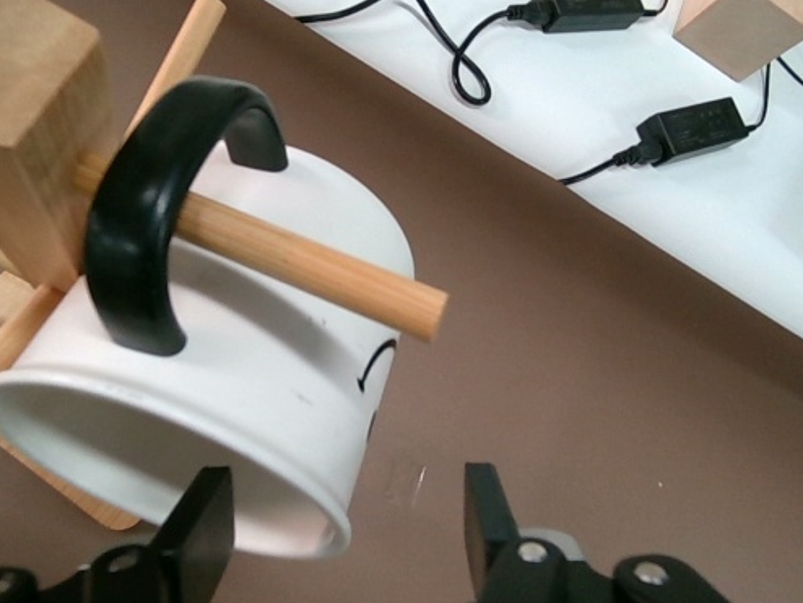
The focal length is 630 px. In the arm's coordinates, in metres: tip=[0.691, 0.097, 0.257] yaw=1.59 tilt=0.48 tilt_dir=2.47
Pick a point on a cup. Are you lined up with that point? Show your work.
Cup: pixel (265, 392)
Going straight down, the gripper lands at: (349, 495)
Offset right in the image ≈ -0.027 m
Offset up in the image ≈ 0.024 m
Image right, in the arm's axes = (cos(yaw), sin(yaw)) = (cos(1.59), sin(1.59)) = (-0.019, 1.000)
Image up, in the arm's axes = (-sin(yaw), cos(yaw)) = (-1.000, -0.019)
Move = offset right * image right + offset up * image up = -0.027 * (-0.019, 1.000) + 0.024 * (-1.000, -0.019) = (-0.023, -0.027) m
New position = tip + move = (0.691, 0.097) + (-0.023, -0.027) = (0.668, 0.070) m
Distance to move = sqrt((-0.023)^2 + (-0.027)^2) = 0.035 m
Lined up (within 0.02 m)? 0.035 >= 0.02, so no
